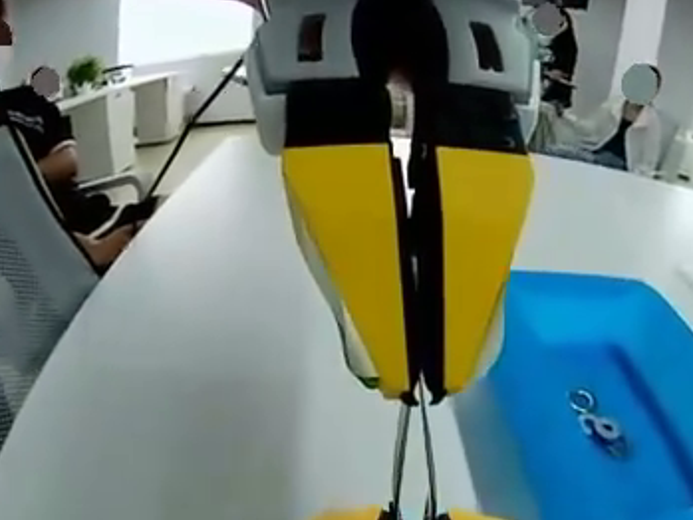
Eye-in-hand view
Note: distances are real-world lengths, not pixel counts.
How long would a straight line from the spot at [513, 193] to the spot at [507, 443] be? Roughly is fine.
16 centimeters
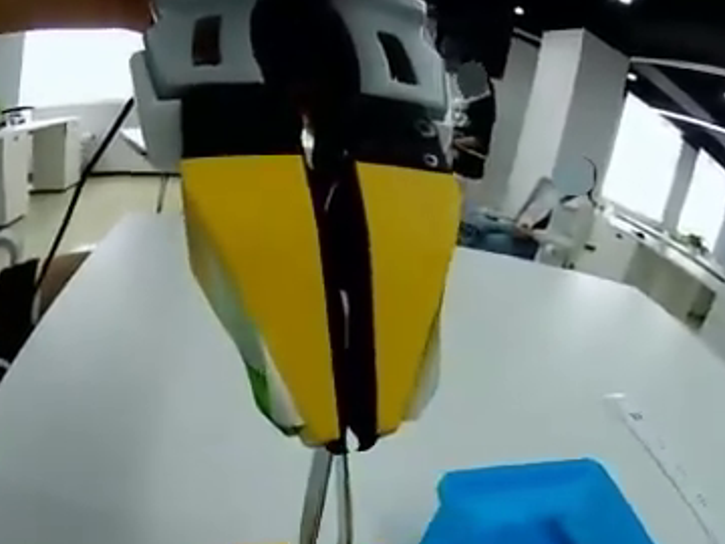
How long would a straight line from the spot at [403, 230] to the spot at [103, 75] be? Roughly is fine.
459 centimeters
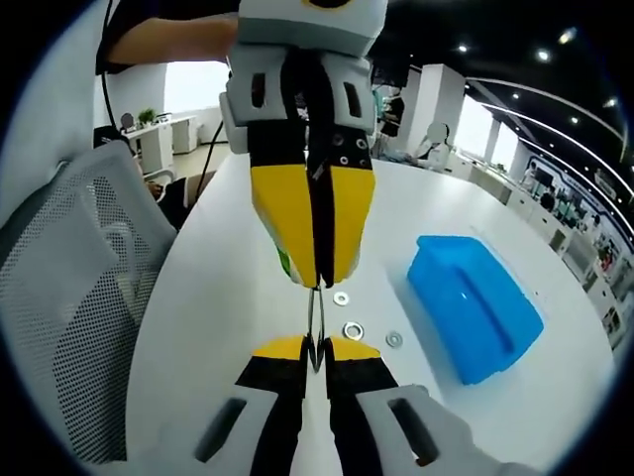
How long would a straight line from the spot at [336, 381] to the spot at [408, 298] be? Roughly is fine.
17 centimeters
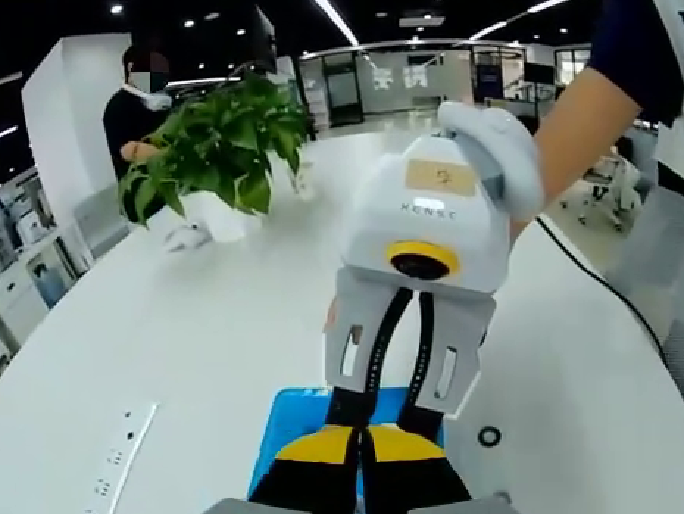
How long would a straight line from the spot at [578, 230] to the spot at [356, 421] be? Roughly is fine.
251 centimeters
